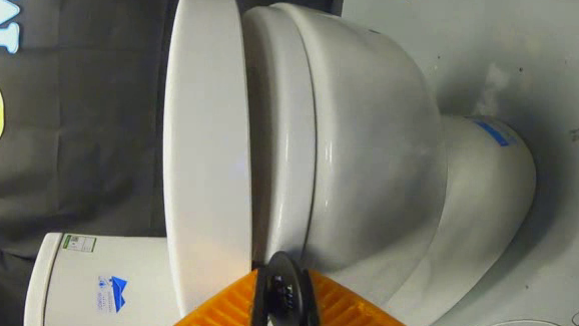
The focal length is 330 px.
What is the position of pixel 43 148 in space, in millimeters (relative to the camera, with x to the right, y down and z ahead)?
(-842, -34, 897)

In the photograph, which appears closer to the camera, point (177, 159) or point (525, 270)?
point (177, 159)

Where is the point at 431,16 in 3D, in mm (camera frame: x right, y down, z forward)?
(252, -289, 484)

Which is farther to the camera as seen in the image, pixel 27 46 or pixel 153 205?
pixel 153 205

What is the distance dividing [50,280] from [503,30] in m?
0.75

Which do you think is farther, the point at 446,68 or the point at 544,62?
the point at 446,68

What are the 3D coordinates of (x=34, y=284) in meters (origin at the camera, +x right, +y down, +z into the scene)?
(-0.353, 0.206, 0.325)

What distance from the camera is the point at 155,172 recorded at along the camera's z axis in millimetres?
1036

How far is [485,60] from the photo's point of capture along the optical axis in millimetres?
389

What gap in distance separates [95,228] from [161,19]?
86.4 cm

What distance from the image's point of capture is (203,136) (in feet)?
0.39

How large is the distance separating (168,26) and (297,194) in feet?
2.99

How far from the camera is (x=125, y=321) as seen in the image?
32.6 cm

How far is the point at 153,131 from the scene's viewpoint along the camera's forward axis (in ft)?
3.19

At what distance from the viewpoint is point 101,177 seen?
39.07 inches

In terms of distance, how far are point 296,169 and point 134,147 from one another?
991mm

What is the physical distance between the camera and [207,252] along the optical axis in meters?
0.12

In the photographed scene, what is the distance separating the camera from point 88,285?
35.7 centimetres

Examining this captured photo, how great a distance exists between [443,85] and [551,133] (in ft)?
0.69

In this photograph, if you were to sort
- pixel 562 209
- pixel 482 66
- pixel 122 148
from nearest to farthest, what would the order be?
pixel 562 209, pixel 482 66, pixel 122 148

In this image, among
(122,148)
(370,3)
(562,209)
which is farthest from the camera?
(122,148)

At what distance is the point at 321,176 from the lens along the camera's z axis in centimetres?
13.1

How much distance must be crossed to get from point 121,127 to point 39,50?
0.42 meters
